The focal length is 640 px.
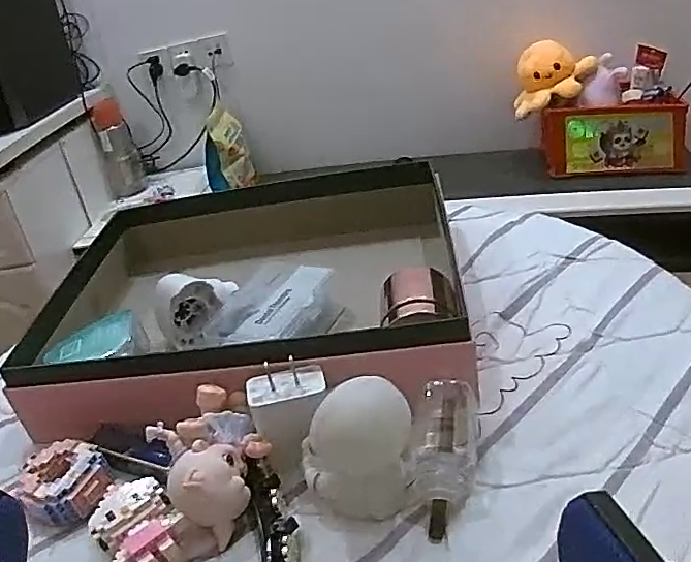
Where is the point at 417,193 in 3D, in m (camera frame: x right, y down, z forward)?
(0.060, -0.072, 0.522)

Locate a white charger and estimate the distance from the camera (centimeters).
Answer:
(286,400), 30.7 centimeters

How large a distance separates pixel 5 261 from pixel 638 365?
1.318m

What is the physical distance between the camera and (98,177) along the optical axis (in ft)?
5.047

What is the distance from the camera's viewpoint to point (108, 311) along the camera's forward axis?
0.494 metres

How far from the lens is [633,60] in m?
1.376

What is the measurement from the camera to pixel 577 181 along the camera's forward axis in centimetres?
131.6

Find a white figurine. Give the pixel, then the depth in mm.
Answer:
(360, 451), 270 mm

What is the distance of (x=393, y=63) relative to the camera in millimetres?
1481

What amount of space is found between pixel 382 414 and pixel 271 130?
1.426 meters

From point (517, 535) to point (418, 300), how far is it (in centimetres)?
14.6

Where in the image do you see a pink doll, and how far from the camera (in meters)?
(211, 485), 0.277 meters

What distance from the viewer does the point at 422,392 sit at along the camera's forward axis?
333 millimetres

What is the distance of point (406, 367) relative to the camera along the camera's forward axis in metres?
0.328

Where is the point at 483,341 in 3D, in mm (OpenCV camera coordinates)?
(86, 37, 389)

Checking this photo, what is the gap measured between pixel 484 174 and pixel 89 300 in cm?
111.2

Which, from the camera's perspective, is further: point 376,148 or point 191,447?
point 376,148

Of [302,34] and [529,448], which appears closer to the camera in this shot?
[529,448]

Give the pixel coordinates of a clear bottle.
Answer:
(446, 436)

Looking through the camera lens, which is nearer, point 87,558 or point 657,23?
point 87,558

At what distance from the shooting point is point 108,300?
500mm
